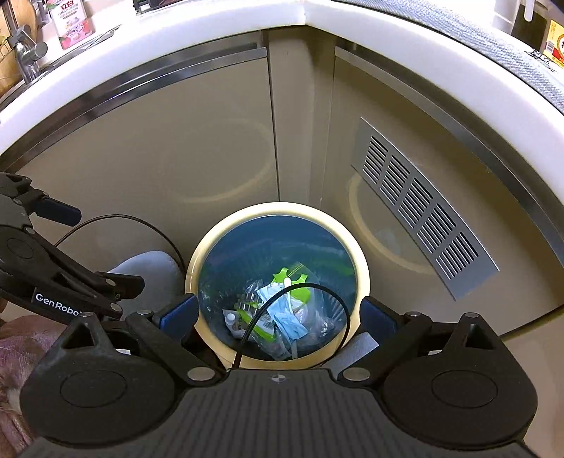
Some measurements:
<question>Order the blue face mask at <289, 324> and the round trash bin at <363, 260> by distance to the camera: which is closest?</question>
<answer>the round trash bin</answer>
